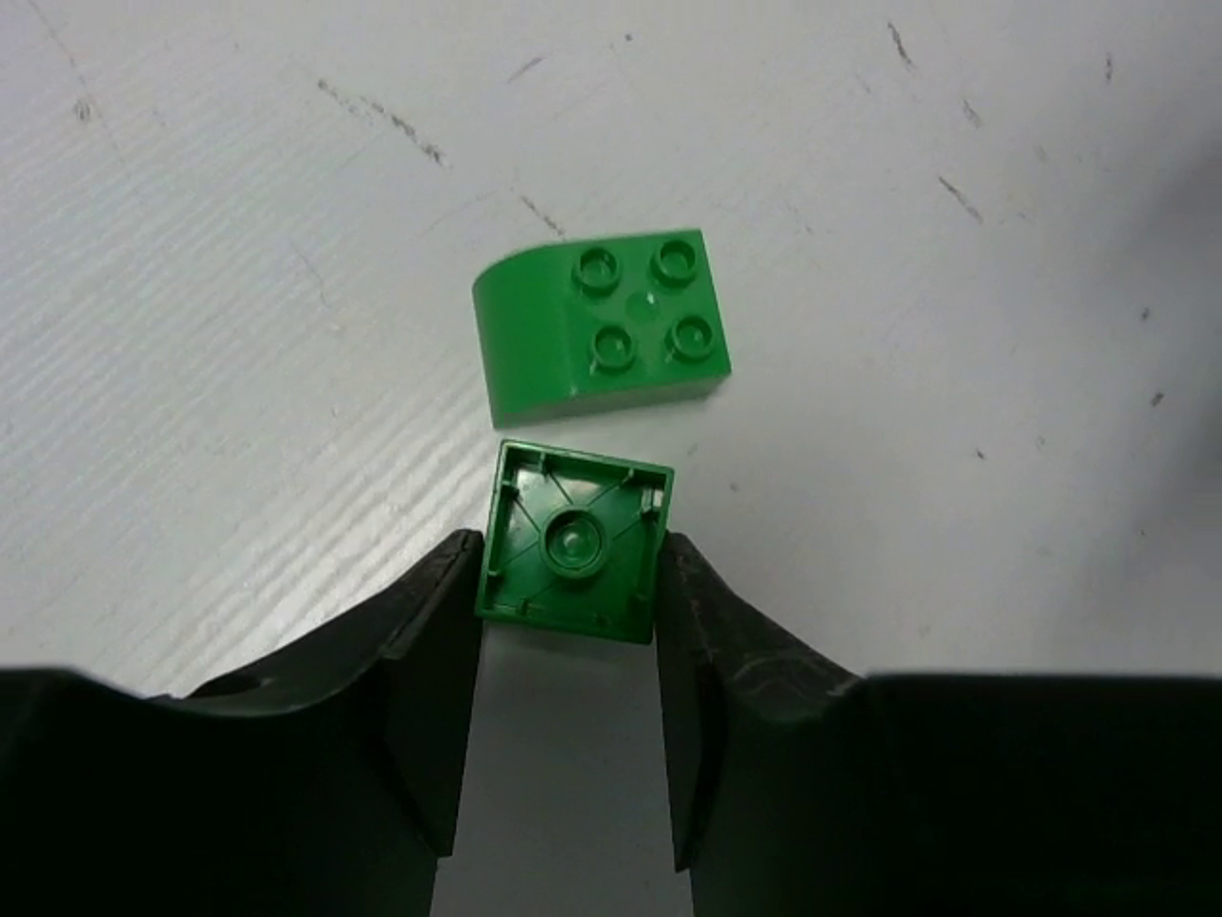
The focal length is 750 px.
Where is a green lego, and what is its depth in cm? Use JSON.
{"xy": [600, 323], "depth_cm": 14.3}
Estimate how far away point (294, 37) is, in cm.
16.9
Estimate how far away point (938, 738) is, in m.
0.032
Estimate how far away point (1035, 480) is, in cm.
17.4
